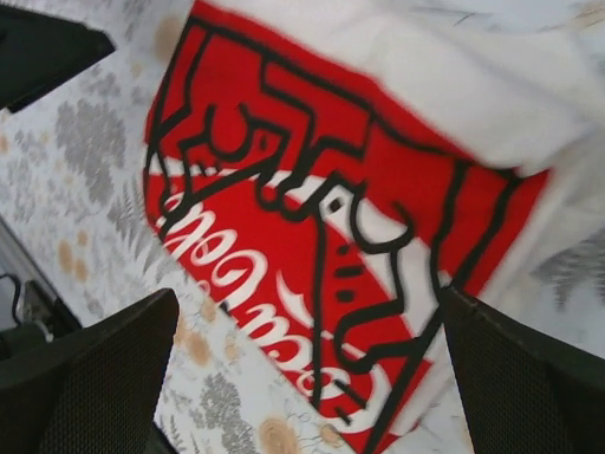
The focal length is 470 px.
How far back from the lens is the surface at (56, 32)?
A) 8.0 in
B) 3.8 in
A
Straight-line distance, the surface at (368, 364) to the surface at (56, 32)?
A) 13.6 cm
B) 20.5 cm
B
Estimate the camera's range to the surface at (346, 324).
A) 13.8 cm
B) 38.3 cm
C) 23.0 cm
C
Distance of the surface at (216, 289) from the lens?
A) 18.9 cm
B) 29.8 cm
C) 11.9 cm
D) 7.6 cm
B
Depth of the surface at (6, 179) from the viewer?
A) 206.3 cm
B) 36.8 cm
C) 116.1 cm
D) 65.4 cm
D
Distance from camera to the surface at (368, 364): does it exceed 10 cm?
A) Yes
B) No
A
